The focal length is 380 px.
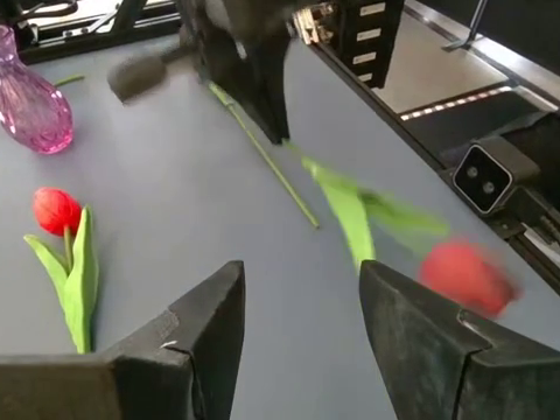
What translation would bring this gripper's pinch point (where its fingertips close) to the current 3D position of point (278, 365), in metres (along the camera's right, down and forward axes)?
(-0.008, 0.078, 0.127)

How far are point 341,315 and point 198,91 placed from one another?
0.303 meters

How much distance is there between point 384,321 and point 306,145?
0.297 m

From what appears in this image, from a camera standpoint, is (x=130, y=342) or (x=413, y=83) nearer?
(x=130, y=342)

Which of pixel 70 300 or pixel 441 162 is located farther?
pixel 441 162

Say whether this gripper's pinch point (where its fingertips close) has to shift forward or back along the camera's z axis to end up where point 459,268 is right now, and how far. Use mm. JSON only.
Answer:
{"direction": "forward", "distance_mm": 144}

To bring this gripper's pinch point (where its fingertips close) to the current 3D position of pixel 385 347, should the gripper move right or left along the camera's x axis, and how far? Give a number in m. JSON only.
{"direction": "right", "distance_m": 0.018}

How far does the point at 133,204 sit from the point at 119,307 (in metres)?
0.096

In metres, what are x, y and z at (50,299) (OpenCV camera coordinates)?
(-0.166, 0.065, 0.266)

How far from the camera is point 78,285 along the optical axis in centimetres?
25.3

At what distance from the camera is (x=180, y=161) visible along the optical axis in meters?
0.357

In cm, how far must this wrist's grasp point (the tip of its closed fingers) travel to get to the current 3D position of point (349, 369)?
15.3

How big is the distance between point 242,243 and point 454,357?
0.796 ft

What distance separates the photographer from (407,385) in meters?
0.077

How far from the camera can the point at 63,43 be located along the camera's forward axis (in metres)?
0.479

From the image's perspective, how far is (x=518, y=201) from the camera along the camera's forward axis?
11.11 inches

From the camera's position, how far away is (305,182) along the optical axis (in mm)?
338

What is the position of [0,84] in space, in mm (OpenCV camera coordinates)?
(-241, -108, 315)

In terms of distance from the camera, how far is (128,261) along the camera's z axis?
0.938ft

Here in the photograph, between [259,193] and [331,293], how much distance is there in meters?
0.111

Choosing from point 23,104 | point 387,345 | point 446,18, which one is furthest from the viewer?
point 446,18

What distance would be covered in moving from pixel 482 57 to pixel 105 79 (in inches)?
86.72

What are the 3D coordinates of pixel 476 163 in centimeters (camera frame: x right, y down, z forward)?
(15.1, -3.5, 29.5)

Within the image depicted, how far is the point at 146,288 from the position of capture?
0.889 ft

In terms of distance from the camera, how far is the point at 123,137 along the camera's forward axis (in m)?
0.381

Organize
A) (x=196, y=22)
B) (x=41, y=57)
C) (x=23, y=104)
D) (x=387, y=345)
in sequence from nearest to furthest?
(x=387, y=345) → (x=196, y=22) → (x=23, y=104) → (x=41, y=57)

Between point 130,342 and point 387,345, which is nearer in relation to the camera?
point 130,342
